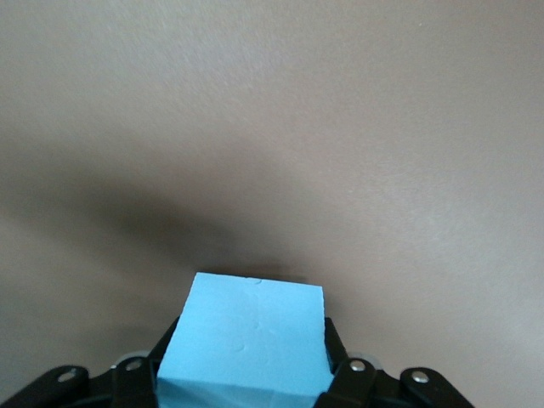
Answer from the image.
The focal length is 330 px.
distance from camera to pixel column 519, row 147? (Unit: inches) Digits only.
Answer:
6.5
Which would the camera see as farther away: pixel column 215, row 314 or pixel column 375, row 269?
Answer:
pixel column 375, row 269
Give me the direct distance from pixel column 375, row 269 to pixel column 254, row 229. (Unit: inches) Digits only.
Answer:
2.7
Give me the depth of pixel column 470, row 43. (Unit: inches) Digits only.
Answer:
5.5
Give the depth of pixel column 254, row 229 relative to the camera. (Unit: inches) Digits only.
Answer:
6.4
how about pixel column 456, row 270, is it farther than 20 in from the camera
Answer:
no
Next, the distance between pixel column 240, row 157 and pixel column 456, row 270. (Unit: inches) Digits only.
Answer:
5.4
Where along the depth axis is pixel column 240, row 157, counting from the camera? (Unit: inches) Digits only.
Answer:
5.8
